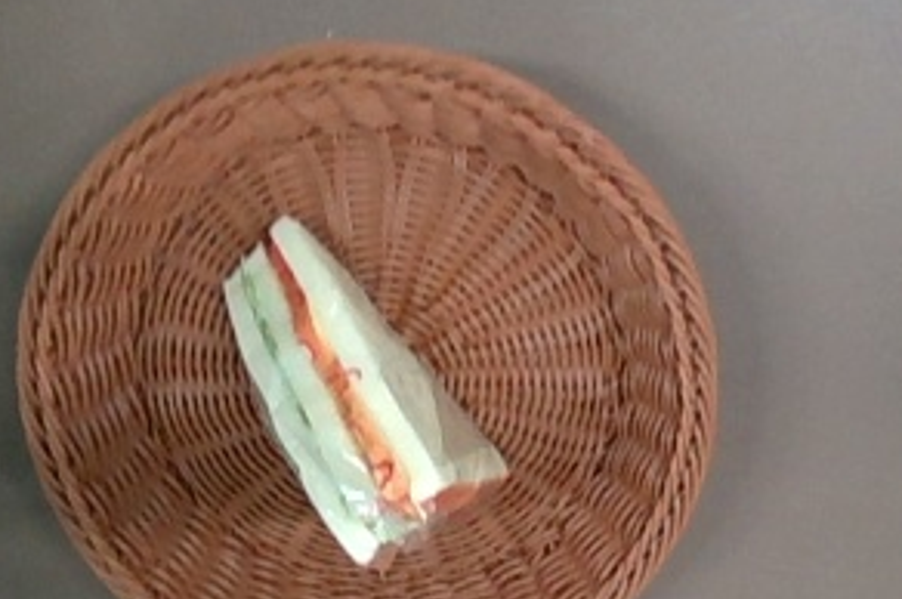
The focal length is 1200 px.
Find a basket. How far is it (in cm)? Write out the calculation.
Pixel: (514, 248)
Edge pixels: (20, 373), (715, 373)
Apparent size = 715 − 20 = 695 px
Physical size ≈ 28.9 cm
Distance from the camera = focal length × physical size / apparent size = 1200 × 28.9 / 695 = 49.9 cm
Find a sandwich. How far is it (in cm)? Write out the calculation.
Pixel: (384, 455)
Edge pixels: (279, 440), (401, 341)
Apparent size = √((401 − 279)² + (440 − 341)²) = 157 px
Physical size ≈ 6.3 cm
Distance from the camera = focal length × physical size / apparent size = 1200 × 6.3 / 157 = 48.2 cm
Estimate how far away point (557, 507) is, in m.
0.564
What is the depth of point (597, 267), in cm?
53.1
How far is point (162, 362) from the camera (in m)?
0.540
